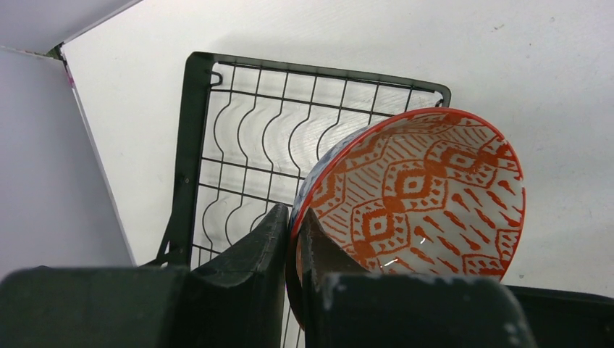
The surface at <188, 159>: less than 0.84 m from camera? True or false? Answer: True
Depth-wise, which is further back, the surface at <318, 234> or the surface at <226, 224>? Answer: The surface at <226, 224>
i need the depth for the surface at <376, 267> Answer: 0.178 m
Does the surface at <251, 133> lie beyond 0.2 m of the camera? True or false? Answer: True
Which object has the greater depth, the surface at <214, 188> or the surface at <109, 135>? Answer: The surface at <109, 135>
